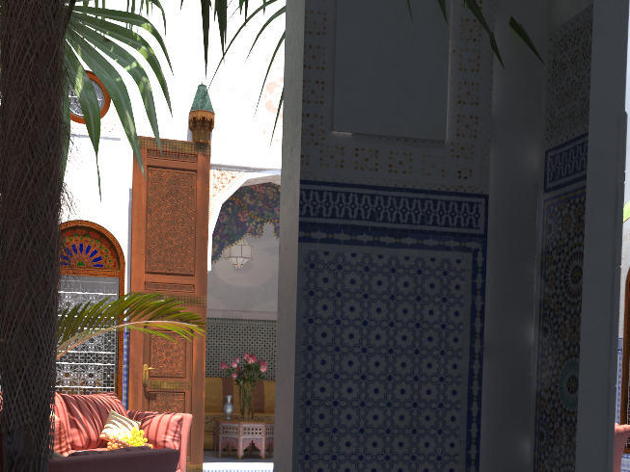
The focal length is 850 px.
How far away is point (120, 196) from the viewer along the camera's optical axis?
6.33 metres

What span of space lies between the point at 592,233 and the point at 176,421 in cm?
393

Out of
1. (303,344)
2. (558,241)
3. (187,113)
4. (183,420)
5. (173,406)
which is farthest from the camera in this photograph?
(187,113)

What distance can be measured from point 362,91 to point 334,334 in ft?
1.69

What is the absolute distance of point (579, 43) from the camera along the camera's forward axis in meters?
1.93

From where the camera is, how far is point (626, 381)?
273 inches

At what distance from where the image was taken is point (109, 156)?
6.36 m

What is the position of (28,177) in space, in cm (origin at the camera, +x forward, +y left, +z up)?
(203, 68, 14)

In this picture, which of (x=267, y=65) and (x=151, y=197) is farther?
(x=267, y=65)

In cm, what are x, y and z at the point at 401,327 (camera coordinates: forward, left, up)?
(185, -19, -20)

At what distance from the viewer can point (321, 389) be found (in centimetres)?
177

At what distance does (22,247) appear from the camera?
200 centimetres

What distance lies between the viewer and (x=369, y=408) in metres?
1.80

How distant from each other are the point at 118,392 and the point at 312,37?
470 cm

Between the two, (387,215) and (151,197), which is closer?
(387,215)

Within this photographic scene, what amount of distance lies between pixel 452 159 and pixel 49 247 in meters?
0.95

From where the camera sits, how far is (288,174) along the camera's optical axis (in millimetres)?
1755

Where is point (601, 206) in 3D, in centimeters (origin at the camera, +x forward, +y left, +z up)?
(169, -54, 5)

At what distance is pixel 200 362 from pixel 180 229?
99cm

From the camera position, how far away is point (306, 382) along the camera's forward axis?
1.77 m

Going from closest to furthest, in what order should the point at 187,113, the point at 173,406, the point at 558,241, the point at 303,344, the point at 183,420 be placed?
the point at 303,344, the point at 558,241, the point at 183,420, the point at 173,406, the point at 187,113

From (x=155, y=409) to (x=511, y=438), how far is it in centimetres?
454
